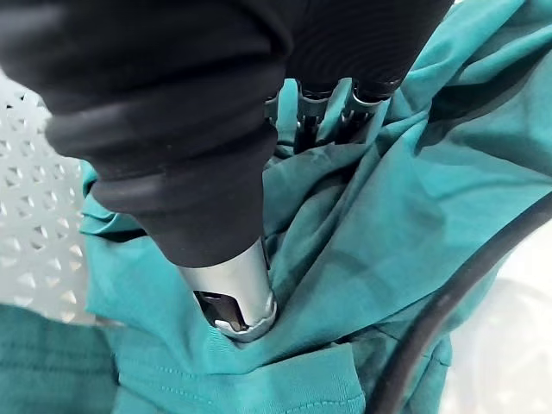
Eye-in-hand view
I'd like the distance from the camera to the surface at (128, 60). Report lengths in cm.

3.3 centimeters

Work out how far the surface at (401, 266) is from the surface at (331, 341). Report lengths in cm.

3.8 centimeters

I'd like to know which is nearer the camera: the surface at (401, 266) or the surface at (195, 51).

the surface at (195, 51)

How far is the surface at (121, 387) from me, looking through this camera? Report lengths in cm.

10.1 centimeters

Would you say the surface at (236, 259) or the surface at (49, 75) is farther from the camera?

the surface at (236, 259)

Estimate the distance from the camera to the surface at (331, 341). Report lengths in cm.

8.8 centimeters

